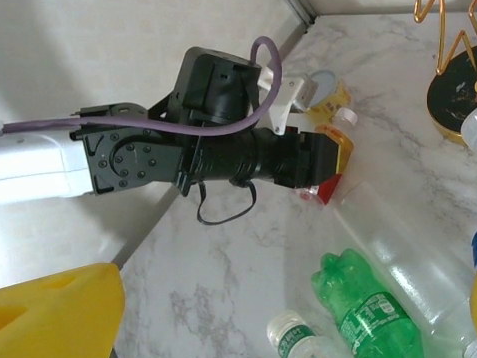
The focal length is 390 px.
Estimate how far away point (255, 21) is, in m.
0.845
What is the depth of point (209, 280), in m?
0.557
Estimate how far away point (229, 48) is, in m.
0.821
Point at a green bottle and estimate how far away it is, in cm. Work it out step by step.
Position in the image: (378, 330)
Edge pixels: (341, 333), (395, 299)
Span in pixels = sqrt((395 - 341)^2 + (333 - 299)^2) = 64 px
Actual span: about 5.6 cm
Depth = focal length * actual span / span in pixels = 390 * 5.6 / 64 = 34.1 cm
